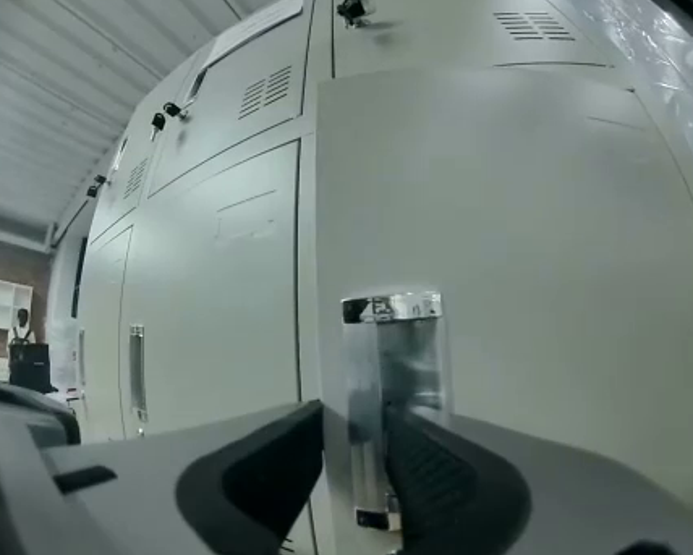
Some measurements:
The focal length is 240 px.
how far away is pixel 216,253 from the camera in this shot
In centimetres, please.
20.1 cm

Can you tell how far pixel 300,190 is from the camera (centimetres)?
17.9 cm

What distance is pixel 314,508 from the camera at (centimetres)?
12.5 cm

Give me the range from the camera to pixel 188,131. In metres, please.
0.281 m

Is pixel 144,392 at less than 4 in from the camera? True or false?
False

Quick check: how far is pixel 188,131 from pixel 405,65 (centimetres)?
29.3 cm

